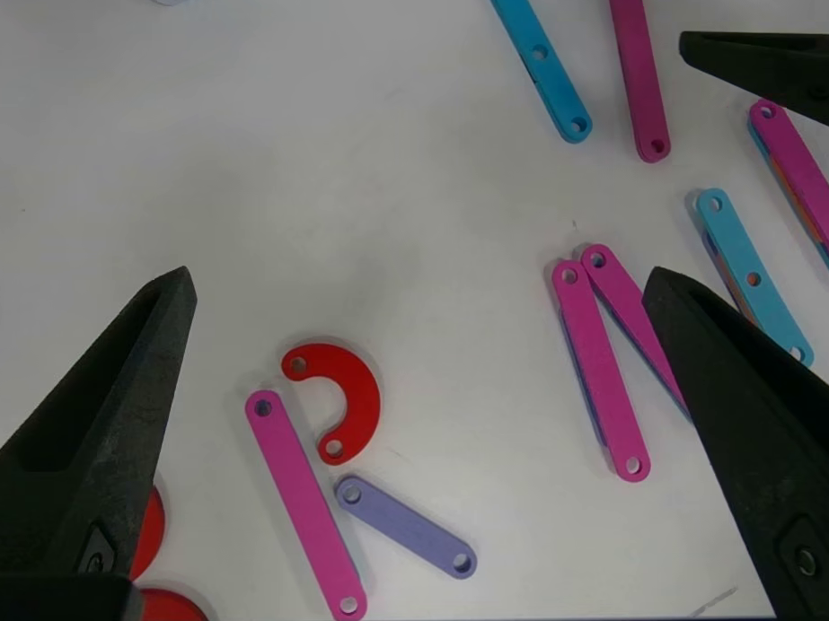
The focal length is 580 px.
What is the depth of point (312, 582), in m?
0.314
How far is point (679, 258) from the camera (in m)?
0.349
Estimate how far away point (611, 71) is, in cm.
36.2
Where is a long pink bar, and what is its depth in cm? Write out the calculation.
Pixel: (586, 330)
Edge pixels: (562, 261), (636, 481)
Size in the image = sqrt((636 - 562)^2 + (481 - 261)^2) = 232 px
Real size ≈ 13.0 cm
Depth = focal length * real size / size in the image = 580 * 13.0 / 232 = 32.5 cm
